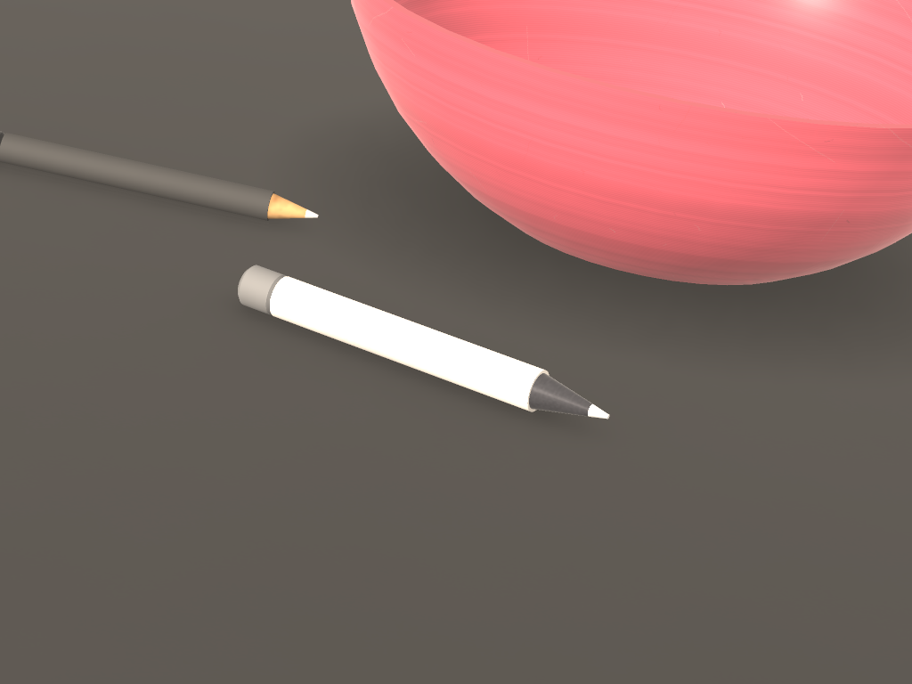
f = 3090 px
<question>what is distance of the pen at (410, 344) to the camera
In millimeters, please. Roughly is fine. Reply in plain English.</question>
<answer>In this image, the depth of the pen at (410, 344) is roughly 676 millimetres.</answer>
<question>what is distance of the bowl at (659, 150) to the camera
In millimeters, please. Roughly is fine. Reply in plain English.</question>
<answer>In this image, the depth of the bowl at (659, 150) is roughly 708 millimetres.</answer>
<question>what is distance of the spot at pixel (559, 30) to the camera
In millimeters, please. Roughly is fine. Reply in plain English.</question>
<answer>In this image, the depth of the spot at pixel (559, 30) is roughly 856 millimetres.</answer>
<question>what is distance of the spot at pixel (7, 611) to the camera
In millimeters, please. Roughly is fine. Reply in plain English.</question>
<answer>In this image, the depth of the spot at pixel (7, 611) is roughly 541 millimetres.</answer>
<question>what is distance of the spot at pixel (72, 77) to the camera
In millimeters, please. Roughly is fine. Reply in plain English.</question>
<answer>In this image, the depth of the spot at pixel (72, 77) is roughly 839 millimetres.</answer>
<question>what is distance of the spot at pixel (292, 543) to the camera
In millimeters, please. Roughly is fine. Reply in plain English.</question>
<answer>In this image, the depth of the spot at pixel (292, 543) is roughly 587 millimetres.</answer>
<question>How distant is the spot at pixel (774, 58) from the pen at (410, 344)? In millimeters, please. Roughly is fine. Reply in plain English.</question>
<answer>From the pen at (410, 344) to the spot at pixel (774, 58) it is 222 millimetres.</answer>
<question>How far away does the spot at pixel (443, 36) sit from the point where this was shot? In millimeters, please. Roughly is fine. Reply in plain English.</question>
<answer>The z-distance from the camera to the spot at pixel (443, 36) is 721 millimetres.</answer>
